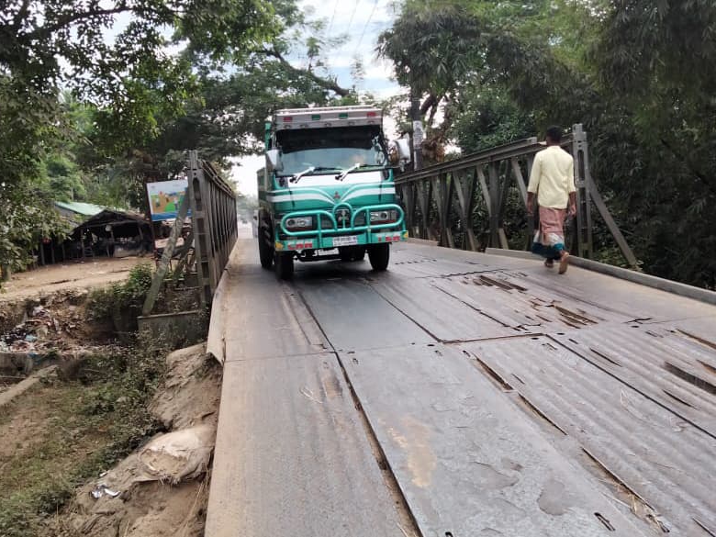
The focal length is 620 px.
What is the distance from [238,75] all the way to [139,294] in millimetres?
13205

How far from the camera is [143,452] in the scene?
154 inches

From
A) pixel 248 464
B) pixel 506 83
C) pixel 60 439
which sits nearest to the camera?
pixel 248 464

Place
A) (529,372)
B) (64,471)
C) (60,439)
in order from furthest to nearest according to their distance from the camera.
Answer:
1. (60,439)
2. (64,471)
3. (529,372)

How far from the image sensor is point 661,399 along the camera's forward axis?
3.70 metres

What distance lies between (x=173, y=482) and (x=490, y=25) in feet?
39.8

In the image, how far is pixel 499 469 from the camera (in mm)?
3002

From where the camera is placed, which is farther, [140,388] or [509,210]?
[509,210]

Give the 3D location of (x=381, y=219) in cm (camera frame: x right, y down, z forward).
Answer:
(29, -62, 785)

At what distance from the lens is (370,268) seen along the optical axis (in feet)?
30.3

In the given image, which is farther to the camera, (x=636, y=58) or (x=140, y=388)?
(x=636, y=58)

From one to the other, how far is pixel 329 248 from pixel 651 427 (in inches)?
193

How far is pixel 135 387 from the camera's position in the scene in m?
6.99

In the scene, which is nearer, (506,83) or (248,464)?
(248,464)

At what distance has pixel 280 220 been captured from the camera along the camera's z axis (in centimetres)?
769

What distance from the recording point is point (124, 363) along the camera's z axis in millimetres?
9460

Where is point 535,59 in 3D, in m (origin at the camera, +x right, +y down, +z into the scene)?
(3.39, -4.01, 11.92)

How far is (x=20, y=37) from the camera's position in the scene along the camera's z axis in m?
7.23

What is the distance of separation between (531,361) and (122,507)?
2.85 metres

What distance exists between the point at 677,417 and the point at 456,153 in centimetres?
1992

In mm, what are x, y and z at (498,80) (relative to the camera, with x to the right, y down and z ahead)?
(2933, -3926, 12967)

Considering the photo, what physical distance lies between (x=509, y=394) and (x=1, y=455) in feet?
18.1

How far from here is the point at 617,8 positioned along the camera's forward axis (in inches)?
325
